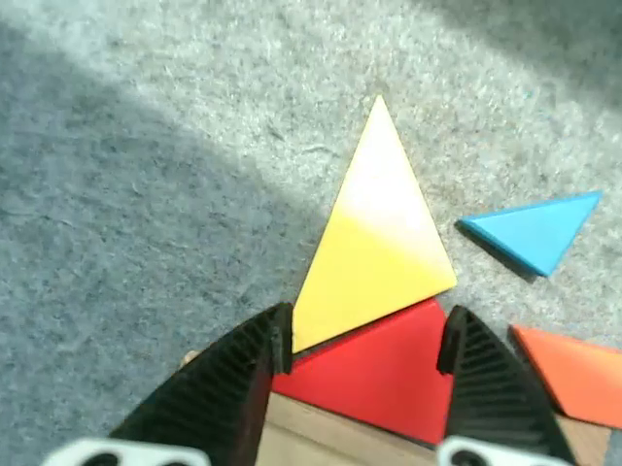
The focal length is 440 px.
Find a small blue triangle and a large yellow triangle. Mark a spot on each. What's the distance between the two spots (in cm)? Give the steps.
Small blue triangle: pixel (535, 233), depth ≈ 14.9 cm
Large yellow triangle: pixel (381, 261), depth ≈ 15.7 cm
Offset in the image plane ≈ 5.2 cm
Depth offset = 15.7 − 14.9 = 0.8 cm
Total distance = √(offset in the image plane² + depth offset²) = √(5.2² + 0.8²) = 5.3 cm
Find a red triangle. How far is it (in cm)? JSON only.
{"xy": [376, 378], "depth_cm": 15.6}
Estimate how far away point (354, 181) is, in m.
0.158
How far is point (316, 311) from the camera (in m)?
0.158
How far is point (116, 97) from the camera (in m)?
0.159
